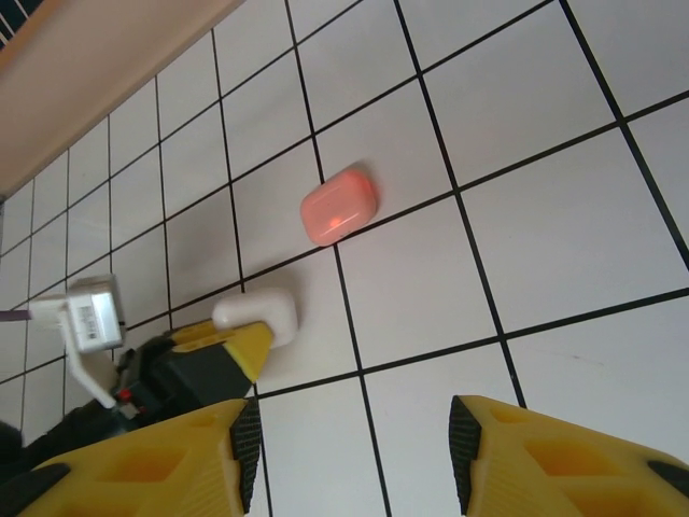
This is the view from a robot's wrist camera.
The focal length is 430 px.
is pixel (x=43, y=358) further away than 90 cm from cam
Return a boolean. false
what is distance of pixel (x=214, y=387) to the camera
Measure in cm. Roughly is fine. Roughly 27 cm.
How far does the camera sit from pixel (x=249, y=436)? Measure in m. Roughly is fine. Roughly 0.09 m from the viewpoint.
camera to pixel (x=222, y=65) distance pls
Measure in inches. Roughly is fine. Close to 18 in.
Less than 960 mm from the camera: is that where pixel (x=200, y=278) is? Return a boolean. true
